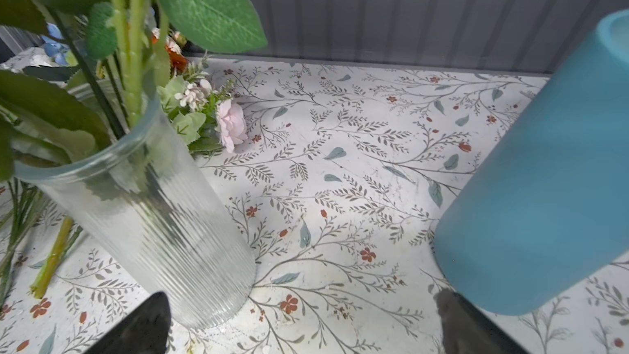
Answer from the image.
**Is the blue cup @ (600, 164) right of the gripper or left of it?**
right

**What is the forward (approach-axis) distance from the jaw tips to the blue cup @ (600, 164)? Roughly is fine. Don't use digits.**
five centimetres

